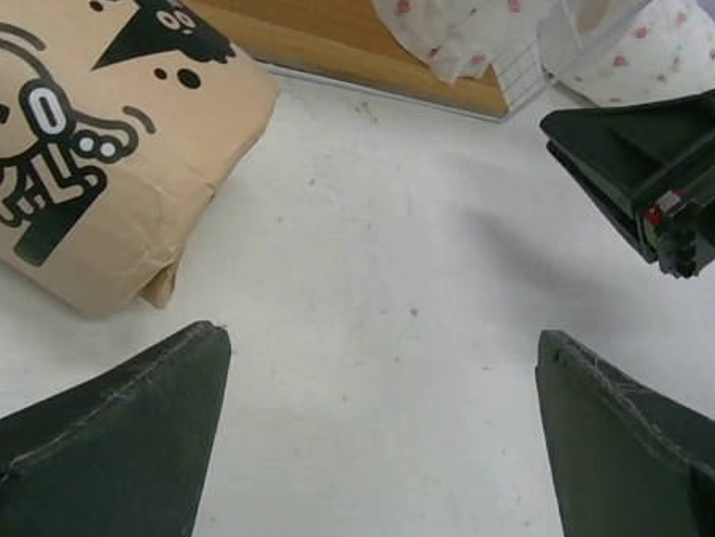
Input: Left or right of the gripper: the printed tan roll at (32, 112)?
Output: To line up with the printed tan roll at (32, 112), the gripper must shift left.
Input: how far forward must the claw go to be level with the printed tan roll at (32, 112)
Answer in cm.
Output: In the gripper's forward direction, the gap from the tips to the printed tan roll at (32, 112) measures 7 cm.
